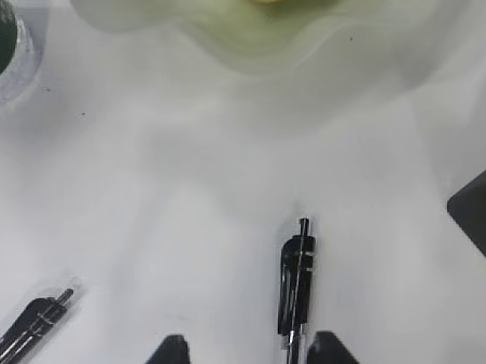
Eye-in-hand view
**How far to the left or right of where the gripper is pointing is the black pen seen at <297, 250>?
A) left 0.028 meters B) right 0.028 meters**
B) right 0.028 meters

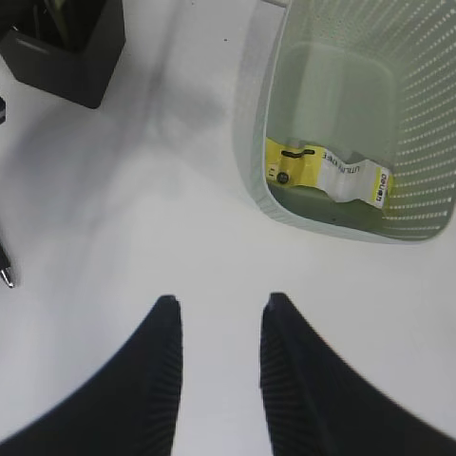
**How far to the left or right of where the gripper is pointing is the basket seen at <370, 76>?
A) right 0.153 meters B) left 0.153 meters**
A) right 0.153 meters

